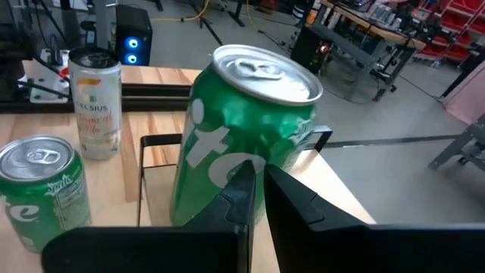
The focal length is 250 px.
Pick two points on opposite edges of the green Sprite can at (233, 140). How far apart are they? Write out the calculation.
Real size ≈ 6.0 cm
Edge pixels: (184, 129), (298, 155)
Apparent size = √((298 − 184)² + (155 − 129)²) = 117 px
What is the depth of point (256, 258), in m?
0.176
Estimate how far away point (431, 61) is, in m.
5.012
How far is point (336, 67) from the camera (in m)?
3.712
